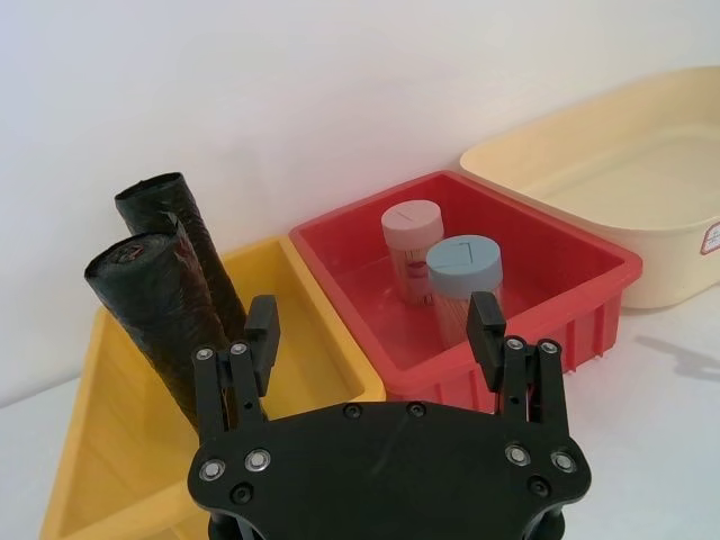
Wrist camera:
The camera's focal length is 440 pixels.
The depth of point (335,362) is 343 mm.
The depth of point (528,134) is 525 mm.
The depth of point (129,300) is 215 mm.
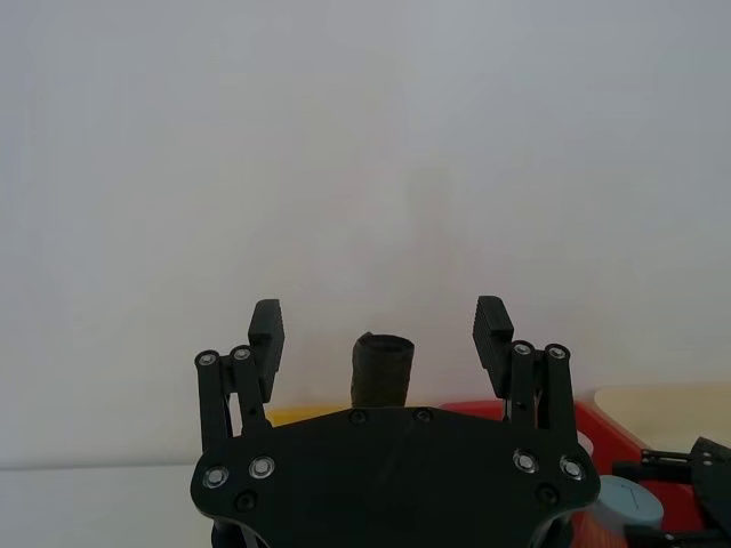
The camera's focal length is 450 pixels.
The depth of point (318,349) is 497 mm.
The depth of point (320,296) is 481 mm.
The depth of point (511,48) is 434 mm.
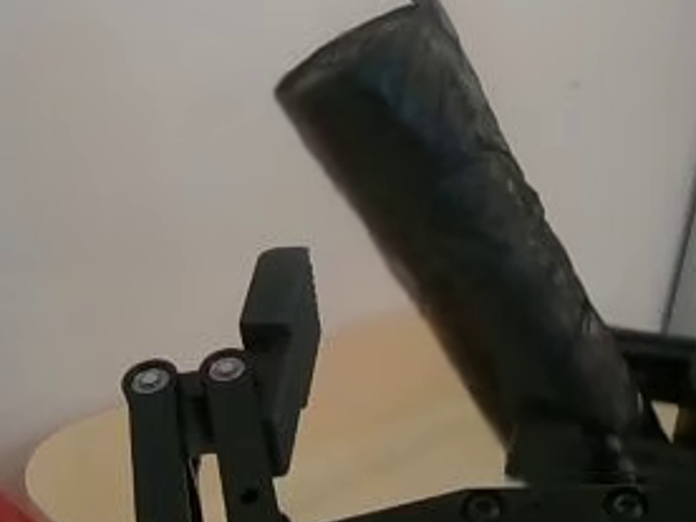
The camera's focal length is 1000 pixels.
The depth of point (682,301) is 910 mm.
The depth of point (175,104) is 469 mm.
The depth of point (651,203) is 830 mm.
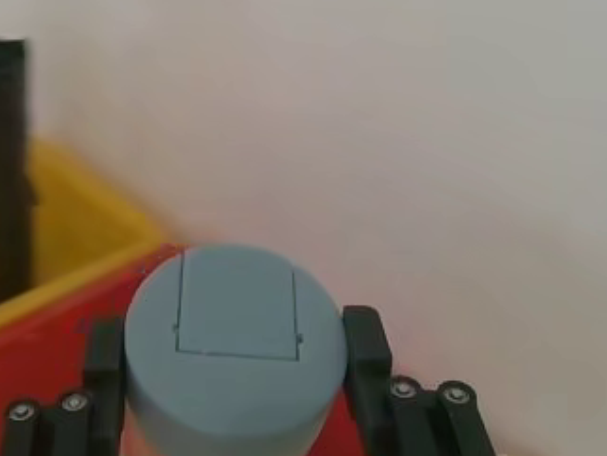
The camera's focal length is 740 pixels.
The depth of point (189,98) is 404 mm.
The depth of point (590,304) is 301 mm.
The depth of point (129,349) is 160 mm.
